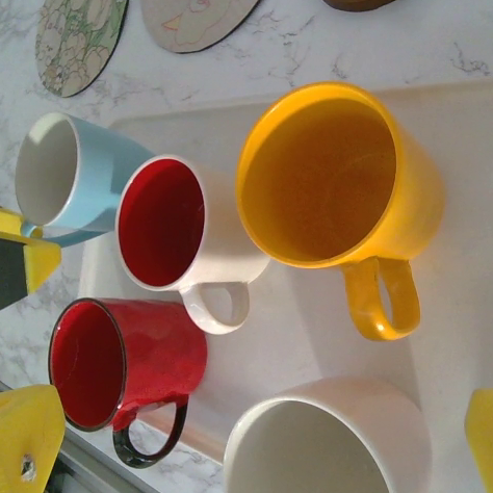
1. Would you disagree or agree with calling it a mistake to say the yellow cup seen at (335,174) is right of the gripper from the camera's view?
disagree
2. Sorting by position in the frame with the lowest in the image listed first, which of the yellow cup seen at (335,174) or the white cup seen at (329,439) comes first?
the white cup
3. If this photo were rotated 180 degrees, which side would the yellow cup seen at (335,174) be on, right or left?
left
